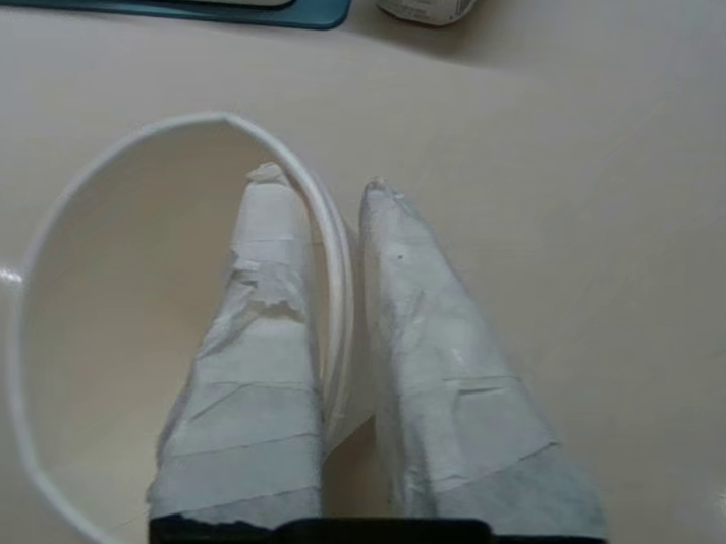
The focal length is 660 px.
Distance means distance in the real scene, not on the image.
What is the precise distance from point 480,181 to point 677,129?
0.244 ft

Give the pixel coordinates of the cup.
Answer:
[112, 322]

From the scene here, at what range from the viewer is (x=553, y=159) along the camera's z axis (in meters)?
0.25

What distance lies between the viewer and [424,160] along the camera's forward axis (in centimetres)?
25.6

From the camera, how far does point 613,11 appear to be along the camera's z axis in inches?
11.08

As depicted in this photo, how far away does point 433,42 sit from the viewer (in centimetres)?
28.1

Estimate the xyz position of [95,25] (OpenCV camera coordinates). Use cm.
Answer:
(-12.8, -11.8, 29.8)

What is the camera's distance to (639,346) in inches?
8.72

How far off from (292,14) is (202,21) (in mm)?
43

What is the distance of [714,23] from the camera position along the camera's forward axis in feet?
0.91

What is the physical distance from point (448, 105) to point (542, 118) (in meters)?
0.04

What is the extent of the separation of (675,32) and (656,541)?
0.19m

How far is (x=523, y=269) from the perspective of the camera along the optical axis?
0.23 m

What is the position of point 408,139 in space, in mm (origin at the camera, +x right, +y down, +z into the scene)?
(17, -52, 260)

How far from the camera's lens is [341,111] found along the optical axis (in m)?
0.27
